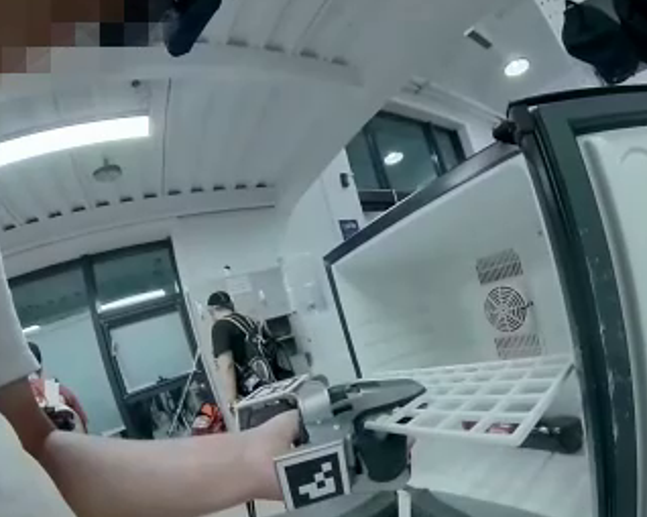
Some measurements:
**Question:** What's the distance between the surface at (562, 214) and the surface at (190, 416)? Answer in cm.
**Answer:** roughly 344.6 cm

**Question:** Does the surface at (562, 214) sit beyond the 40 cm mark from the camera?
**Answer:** No.

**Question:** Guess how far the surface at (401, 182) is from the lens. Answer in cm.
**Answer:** About 475.9 cm from the camera.

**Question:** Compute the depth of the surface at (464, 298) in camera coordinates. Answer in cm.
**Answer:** Around 53.3 cm.

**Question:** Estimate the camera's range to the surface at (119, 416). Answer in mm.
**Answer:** It's roughly 2635 mm from the lens.

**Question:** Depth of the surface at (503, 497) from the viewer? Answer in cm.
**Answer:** Approximately 29.1 cm.

